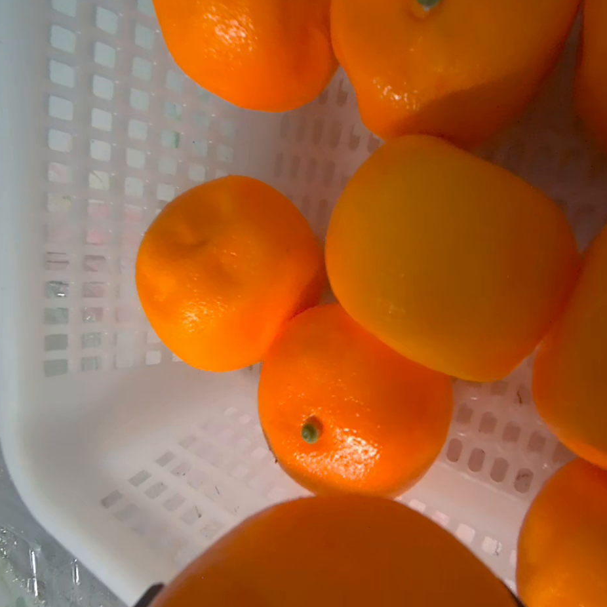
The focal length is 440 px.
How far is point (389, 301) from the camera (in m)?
0.126
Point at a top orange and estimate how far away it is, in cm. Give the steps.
Location: (449, 14)
Endpoints: (333, 44), (562, 44)
Size in pixels = 562 - 333 = 229 px
Physical size ≈ 6.4 cm
Distance from the camera = focal length · physical size / size in pixels = 440 · 6.4 / 229 = 12.3 cm
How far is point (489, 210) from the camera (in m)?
0.115
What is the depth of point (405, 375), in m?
0.150
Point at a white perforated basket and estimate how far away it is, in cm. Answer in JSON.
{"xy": [139, 459], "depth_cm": 20.0}
